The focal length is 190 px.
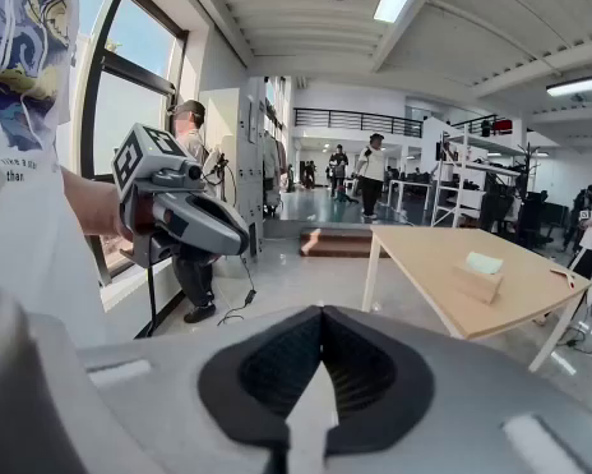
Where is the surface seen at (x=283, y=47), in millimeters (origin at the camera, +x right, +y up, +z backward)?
(-263, 2601, -1959)

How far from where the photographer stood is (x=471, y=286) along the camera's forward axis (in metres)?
0.472

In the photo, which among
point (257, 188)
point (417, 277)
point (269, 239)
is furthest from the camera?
point (269, 239)

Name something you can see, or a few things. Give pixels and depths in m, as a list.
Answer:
- box (475, 284): 0.459 m

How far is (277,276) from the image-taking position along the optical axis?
207.3cm

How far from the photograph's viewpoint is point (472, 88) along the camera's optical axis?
1.820 meters

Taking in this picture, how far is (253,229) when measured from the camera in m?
2.191

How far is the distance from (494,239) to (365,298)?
106.8 cm

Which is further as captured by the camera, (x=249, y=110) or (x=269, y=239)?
(x=269, y=239)

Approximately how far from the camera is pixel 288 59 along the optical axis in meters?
2.117

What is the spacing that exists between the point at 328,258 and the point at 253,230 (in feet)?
3.314

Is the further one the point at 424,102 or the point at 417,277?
the point at 424,102

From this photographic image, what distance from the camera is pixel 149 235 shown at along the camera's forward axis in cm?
20.8

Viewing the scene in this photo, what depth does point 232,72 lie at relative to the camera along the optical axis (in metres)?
1.908

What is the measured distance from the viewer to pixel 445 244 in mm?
932

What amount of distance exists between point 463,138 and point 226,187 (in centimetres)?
314.4

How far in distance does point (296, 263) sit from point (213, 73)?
2.334 meters

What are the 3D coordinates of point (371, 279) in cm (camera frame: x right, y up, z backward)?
(56.2, -32.8, -137.7)
